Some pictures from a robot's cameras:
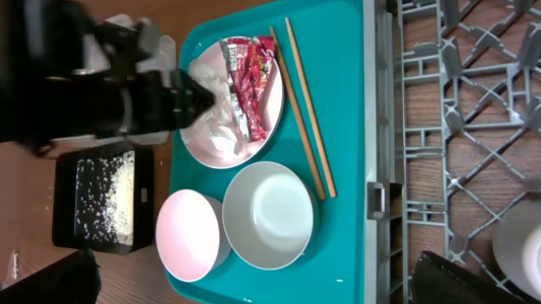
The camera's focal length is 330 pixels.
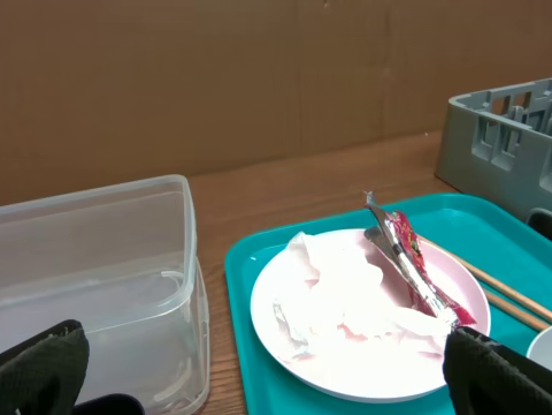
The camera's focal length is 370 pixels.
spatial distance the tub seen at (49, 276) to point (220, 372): 0.21 meters
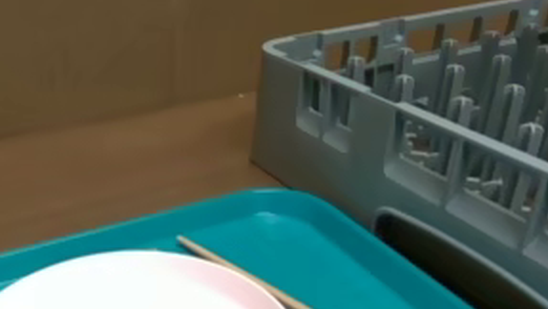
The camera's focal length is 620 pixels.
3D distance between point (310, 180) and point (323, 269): 0.10 meters
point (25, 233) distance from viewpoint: 0.43 meters
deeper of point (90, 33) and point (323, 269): Point (90, 33)
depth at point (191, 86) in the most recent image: 0.68 meters
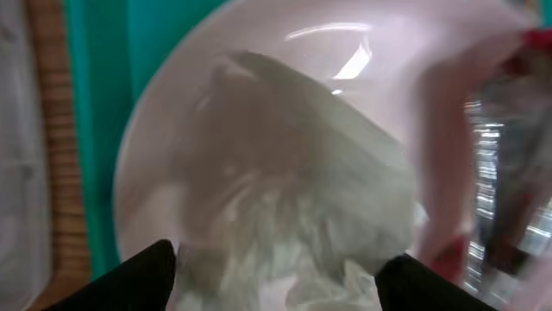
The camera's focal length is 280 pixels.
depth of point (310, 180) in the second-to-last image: 0.50 meters
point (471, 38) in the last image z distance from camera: 0.10 meters
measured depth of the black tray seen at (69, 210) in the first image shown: 0.67 meters
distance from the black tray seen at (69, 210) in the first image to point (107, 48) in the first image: 0.49 meters
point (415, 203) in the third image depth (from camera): 0.42 meters
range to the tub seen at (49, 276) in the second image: 0.37 meters
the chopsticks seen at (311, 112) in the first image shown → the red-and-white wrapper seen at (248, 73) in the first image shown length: 0.09 meters
